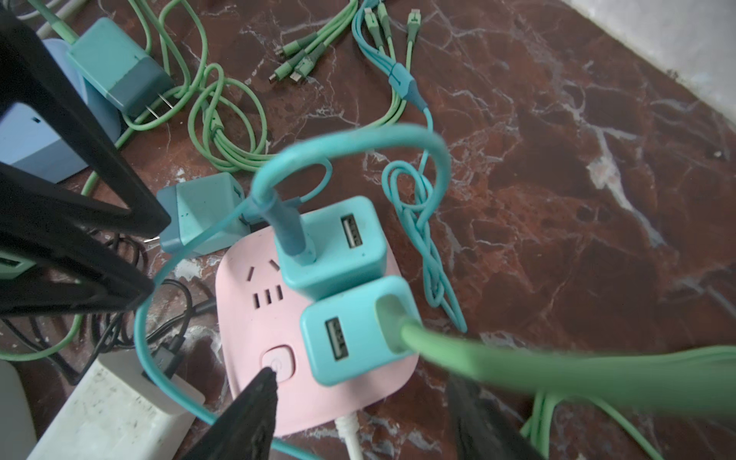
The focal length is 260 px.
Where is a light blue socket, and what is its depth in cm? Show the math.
Pixel: (343, 267)
Edge pixels: (280, 268), (382, 230)
Size in the image = sqrt((382 - 280)^2 + (268 - 230)^2) = 109 px
Physical size: about 3.9 cm
Distance from the camera = focal length * physical size / size in the image = 260 * 3.9 / 109 = 9.3 cm
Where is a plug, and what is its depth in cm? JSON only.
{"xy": [349, 324], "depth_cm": 8.9}
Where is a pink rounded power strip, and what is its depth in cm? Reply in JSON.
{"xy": [259, 307], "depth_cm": 13.9}
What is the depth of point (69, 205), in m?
0.11
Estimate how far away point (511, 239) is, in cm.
17.1
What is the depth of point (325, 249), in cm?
9.6
